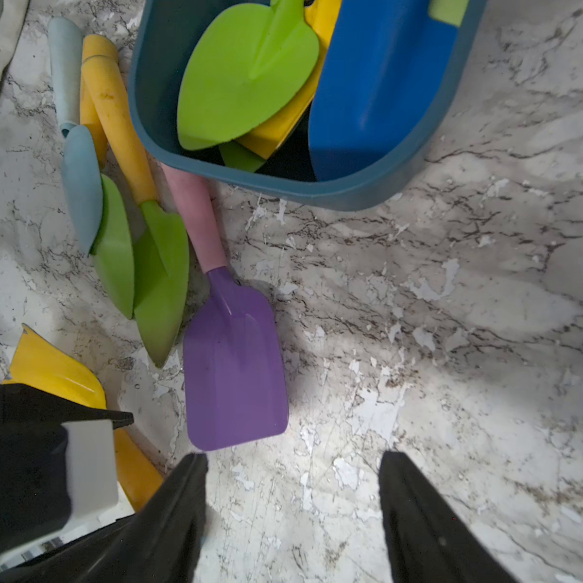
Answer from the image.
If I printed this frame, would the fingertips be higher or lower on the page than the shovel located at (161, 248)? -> lower
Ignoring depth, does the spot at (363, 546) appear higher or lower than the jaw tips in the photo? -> lower
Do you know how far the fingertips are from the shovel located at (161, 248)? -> 182 mm
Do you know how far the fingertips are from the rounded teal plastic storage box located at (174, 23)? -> 219 mm
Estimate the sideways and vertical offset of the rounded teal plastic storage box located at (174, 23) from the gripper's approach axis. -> left 64 mm / up 131 mm
